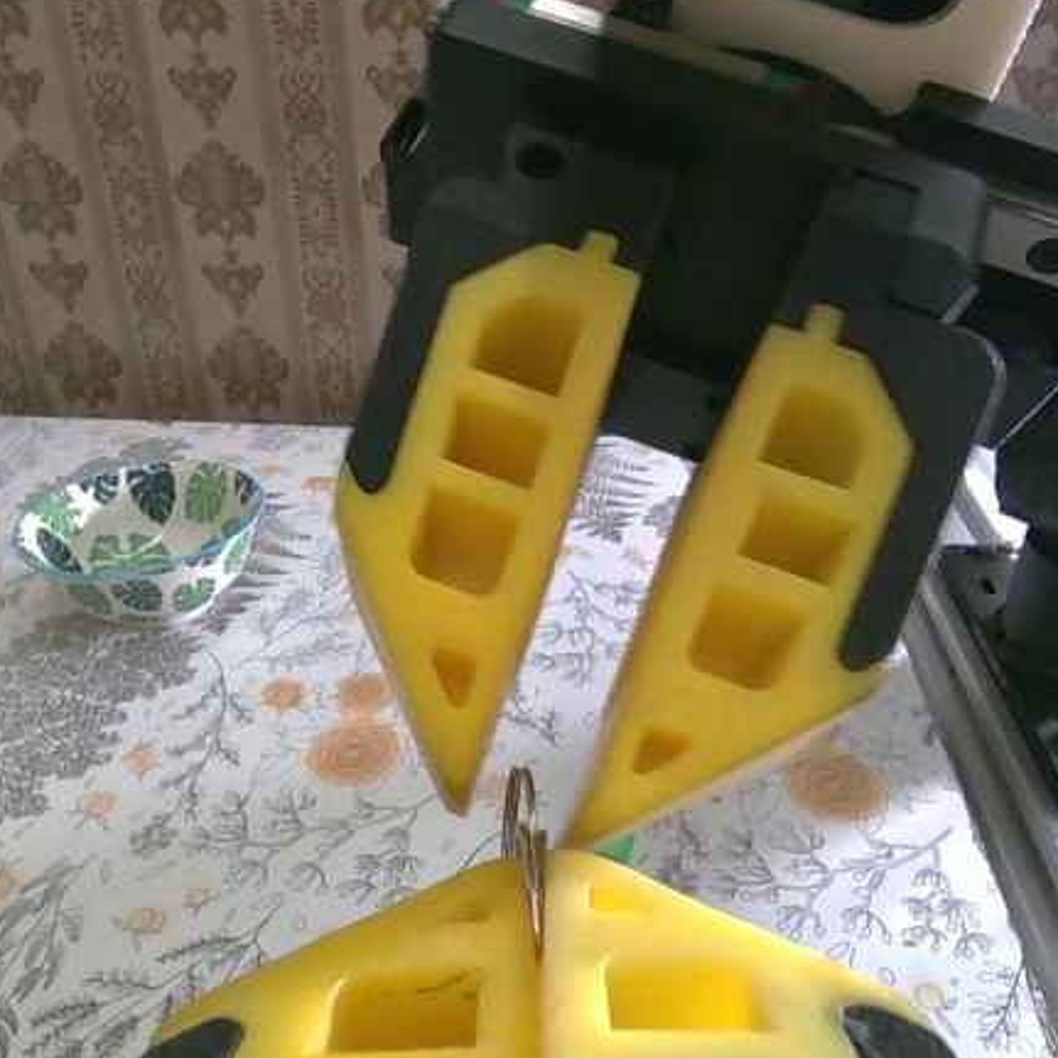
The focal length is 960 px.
(1) For a two-finger grasp, how wide is the patterned bowl, in centimetres? Round it.
Solution: I'd estimate 12 cm.
(2) Tell me the distance from the camera to the patterned bowl. Measure in centimetres. Round it.
Solution: I'd estimate 53 cm.
